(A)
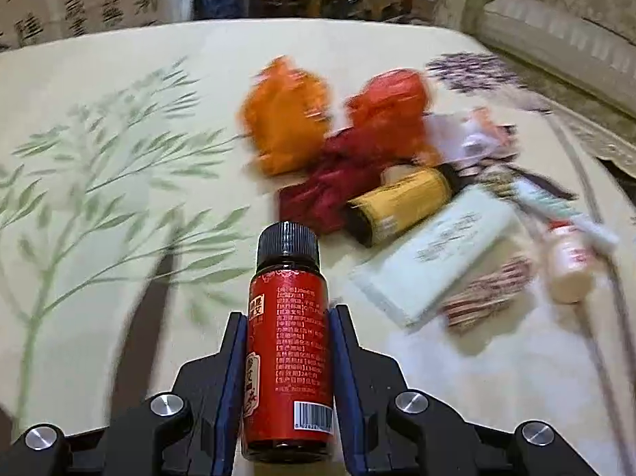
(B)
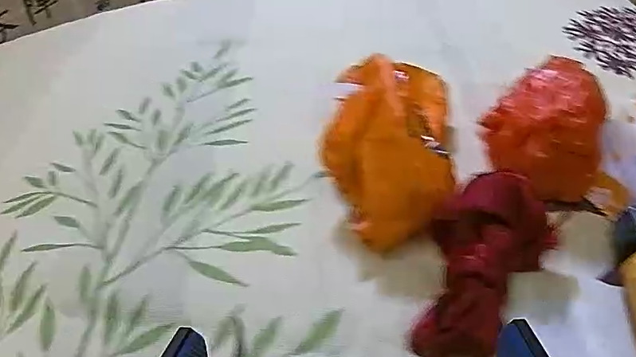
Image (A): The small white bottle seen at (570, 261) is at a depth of 0.161 m.
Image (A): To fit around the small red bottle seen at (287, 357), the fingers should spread 0.022 m.
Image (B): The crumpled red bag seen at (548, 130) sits 0.167 m from the camera.
